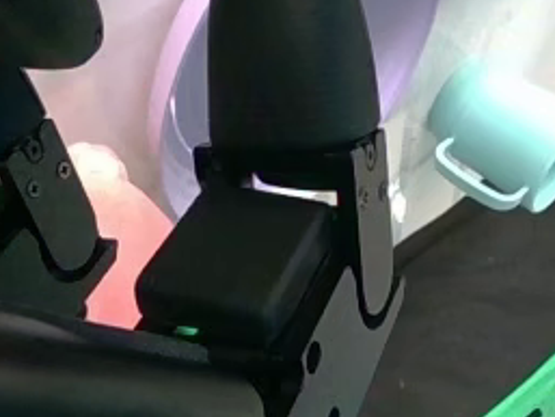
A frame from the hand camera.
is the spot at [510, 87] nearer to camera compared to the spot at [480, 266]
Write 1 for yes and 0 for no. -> 1
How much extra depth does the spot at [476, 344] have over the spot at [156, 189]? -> Around 24.3 inches, I think.
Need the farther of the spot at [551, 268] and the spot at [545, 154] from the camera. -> Looks like the spot at [551, 268].
